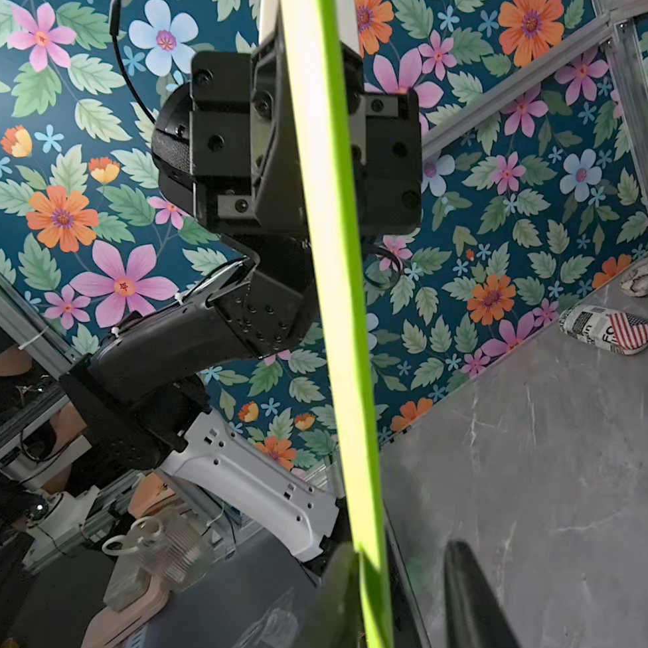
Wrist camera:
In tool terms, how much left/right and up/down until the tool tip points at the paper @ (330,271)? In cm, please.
About 1.0 centimetres left and 6.2 centimetres up.
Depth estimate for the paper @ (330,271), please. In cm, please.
The depth is 7.0 centimetres.
